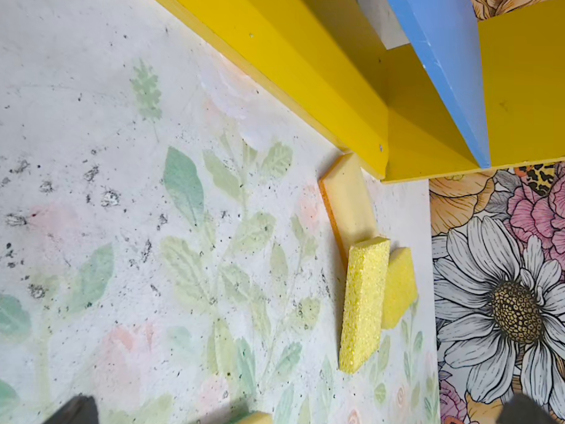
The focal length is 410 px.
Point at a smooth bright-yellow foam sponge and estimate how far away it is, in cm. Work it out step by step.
Location: (401, 295)
Endpoints: (398, 323), (406, 248)
Apparent size = sqrt((406 - 398)^2 + (323 - 248)^2) = 75 px
True size: about 9.8 cm
Distance = focal length * true size / apparent size = 410 * 9.8 / 75 = 53.6 cm
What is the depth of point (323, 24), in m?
0.453
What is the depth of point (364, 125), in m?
0.524
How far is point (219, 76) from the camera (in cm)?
31.8
